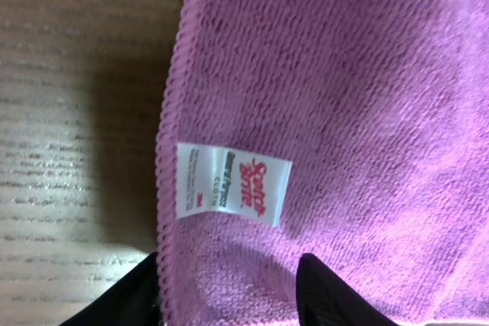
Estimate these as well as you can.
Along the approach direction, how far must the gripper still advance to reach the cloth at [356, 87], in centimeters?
The cloth at [356, 87]: 2.0 cm.

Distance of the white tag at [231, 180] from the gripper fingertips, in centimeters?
About 2.9 cm straight-line.

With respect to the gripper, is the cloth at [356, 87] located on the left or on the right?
Right, that's it.

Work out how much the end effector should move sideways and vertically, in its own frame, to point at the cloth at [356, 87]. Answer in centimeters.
In the gripper frame, pointing the fingers straight at the cloth at [356, 87] calls for a shift of 3.9 cm to the right and 5.4 cm up.

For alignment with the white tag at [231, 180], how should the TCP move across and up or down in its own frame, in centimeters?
The gripper should go 0.1 cm to the right and 2.7 cm up.

